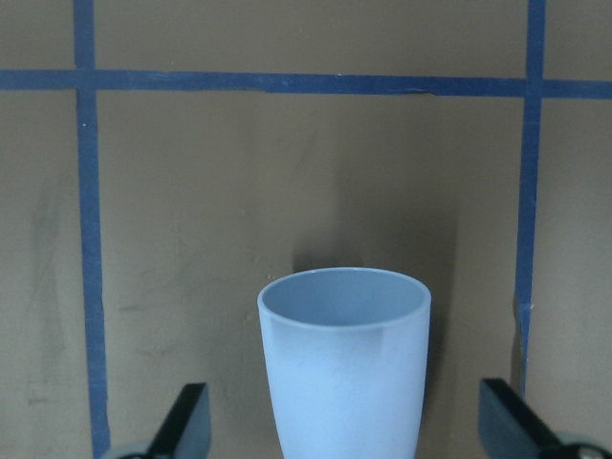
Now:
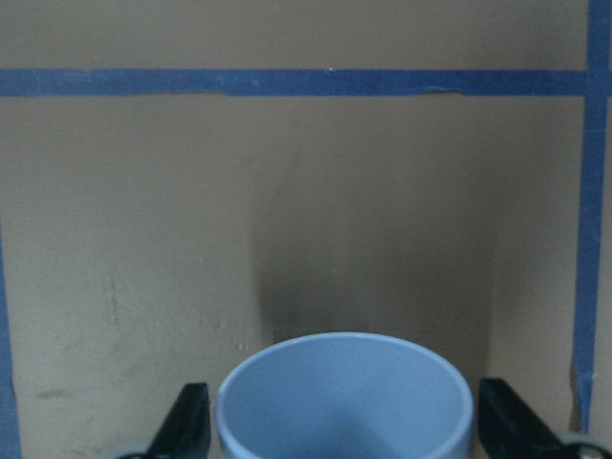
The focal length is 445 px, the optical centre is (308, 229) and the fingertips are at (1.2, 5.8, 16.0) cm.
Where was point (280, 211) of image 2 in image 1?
[300, 178]
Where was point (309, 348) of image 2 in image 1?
[320, 275]
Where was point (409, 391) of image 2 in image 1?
[390, 309]
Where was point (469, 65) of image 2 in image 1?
[439, 73]
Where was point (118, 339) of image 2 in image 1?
[180, 268]
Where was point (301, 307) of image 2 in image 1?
[314, 250]
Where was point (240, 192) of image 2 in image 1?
[272, 163]
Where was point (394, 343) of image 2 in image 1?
[381, 273]
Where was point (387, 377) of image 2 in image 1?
[376, 298]
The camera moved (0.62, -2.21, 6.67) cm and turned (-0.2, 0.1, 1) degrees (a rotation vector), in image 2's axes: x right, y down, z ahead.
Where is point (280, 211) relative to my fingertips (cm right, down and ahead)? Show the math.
In image 1: (300, 178)
Lens distortion: small
With the camera's turn undone = (300, 178) rotated by (0.2, -0.1, -1) degrees = (298, 177)
Parallax in y = 177 - 211 = -34 px
Pixels from centre = 177 - 229 = -52 px
Depth = (focal length * move down - pixels from centre * move ahead) / parallax = (445 * (-2.21) - (-52) * 6.67) / (-34) = (-983.45 - (-346.84)) / (-34) = -636.61 / (-34) = 18.7 cm
Right of the camera = (x - centre x) * depth / focal length = (280 - 308) * 18.7 / 445 = -1.2 cm
Down from the camera = (y - centre y) * depth / focal length = (211 - 229) * 18.7 / 445 = -0.8 cm
From the fingertips = (right, down, depth) - fingertips = (-1.2, -0.8, 18.7) - (1.2, 5.8, 16.0) = (-2.4, -6.6, 2.7) cm
Between the fingers? no
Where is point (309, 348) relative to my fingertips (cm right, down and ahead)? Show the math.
In image 1: (320, 275)
Lens distortion: small
With the camera's turn undone = (320, 275) rotated by (0.2, -0.1, -1) degrees = (320, 273)
Parallax in y = 273 - 348 = -75 px
Pixels from centre = 273 - 229 = 44 px
Depth = (focal length * move down - pixels from centre * move ahead) / parallax = (445 * (-2.21) - 44 * 6.67) / (-75) = (-983.45 - 293.48) / (-75) = -1276.93 / (-75) = 17.0 cm
Right of the camera = (x - centre x) * depth / focal length = (309 - 308) * 17.0 / 445 = 0.0 cm
Down from the camera = (y - centre y) * depth / focal length = (348 - 229) * 17.0 / 445 = 4.5 cm
From the fingertips = (right, down, depth) - fingertips = (0.0, 4.5, 17.0) - (1.2, 5.8, 16.0) = (-1.2, -1.3, 1.0) cm
Between the fingers? maybe
